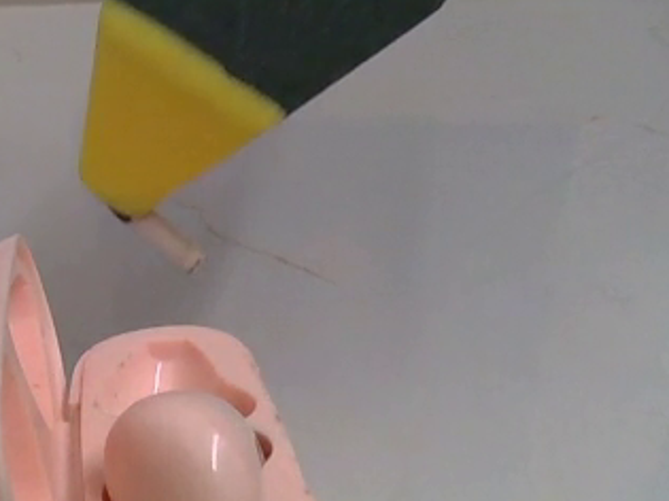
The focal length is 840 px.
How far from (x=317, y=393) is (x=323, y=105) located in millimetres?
210

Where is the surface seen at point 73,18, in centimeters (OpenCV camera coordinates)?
(-18.4, -16.5, 57.5)

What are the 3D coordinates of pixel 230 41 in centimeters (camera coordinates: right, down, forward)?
(-1.7, -3.5, 13.9)

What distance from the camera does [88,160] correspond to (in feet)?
0.501

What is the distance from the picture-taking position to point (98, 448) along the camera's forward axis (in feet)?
0.256

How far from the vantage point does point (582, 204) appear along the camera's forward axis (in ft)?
1.147

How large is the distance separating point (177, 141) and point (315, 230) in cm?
19.2

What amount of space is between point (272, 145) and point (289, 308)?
5.01 inches

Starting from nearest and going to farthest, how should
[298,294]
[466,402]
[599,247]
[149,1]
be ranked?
[149,1] < [466,402] < [298,294] < [599,247]

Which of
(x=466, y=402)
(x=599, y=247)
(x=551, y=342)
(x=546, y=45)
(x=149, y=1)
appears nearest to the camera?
(x=149, y=1)

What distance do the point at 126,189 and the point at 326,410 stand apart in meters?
0.121

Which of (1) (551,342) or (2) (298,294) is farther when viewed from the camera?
(2) (298,294)

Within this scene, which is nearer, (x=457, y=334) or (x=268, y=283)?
(x=457, y=334)

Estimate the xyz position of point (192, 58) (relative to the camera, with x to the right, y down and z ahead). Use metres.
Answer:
(-0.024, -0.032, 0.139)

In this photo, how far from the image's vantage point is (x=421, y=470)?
0.235 m

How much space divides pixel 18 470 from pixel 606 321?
0.249m

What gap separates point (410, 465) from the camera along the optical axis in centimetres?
23.7

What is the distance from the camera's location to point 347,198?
1.173 feet

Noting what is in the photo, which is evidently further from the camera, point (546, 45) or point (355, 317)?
point (546, 45)

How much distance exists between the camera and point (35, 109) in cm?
44.6

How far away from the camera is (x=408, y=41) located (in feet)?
1.644

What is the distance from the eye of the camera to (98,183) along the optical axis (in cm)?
15.6

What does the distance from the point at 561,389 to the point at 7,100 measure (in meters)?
0.346
